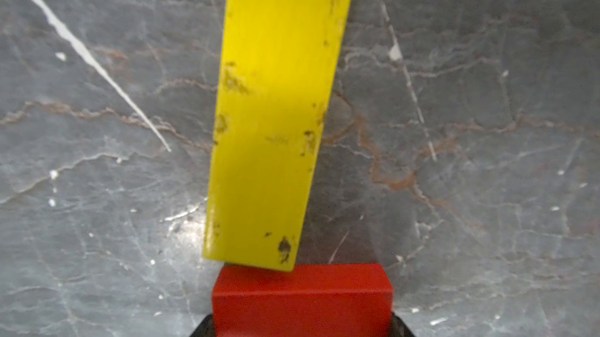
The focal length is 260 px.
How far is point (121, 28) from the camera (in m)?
0.071
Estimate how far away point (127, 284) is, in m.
0.095
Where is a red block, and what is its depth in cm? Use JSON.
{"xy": [316, 312], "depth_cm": 8.4}
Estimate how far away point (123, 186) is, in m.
0.084
